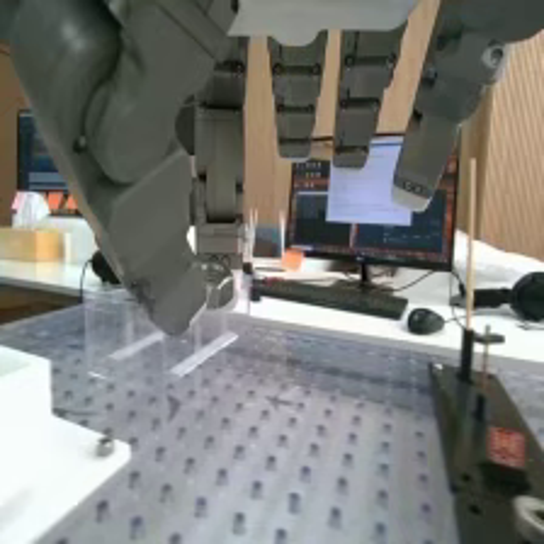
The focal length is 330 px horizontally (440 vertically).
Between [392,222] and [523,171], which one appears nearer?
[392,222]

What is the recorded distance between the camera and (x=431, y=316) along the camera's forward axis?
725 mm

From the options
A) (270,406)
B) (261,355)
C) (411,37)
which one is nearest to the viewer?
(270,406)

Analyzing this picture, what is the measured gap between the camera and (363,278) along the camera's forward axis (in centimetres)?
111.0

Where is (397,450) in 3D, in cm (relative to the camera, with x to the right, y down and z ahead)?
(8.9, 10.0, 24.3)

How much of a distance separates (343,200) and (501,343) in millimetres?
554

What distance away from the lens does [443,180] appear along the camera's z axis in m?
0.956

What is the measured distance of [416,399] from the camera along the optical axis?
315mm

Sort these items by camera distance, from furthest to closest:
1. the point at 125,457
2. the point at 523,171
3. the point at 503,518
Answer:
the point at 523,171 → the point at 125,457 → the point at 503,518

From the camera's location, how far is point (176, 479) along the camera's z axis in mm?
208

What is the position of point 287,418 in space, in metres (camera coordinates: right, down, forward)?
(0.010, 0.093, 0.276)

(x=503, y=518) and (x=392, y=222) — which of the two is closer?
(x=503, y=518)

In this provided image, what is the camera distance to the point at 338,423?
0.896ft

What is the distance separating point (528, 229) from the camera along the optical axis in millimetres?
2058

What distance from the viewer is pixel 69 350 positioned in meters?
0.388

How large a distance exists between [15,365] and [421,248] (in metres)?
0.970

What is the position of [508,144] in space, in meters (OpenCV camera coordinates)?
(1.468, -0.599, 2.075)

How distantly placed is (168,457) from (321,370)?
7.41 inches

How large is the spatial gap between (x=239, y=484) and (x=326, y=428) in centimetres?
8.6

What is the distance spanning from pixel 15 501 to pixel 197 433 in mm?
110

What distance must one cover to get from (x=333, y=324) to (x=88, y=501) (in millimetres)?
627

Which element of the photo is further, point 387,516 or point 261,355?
point 261,355

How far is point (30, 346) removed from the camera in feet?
1.304
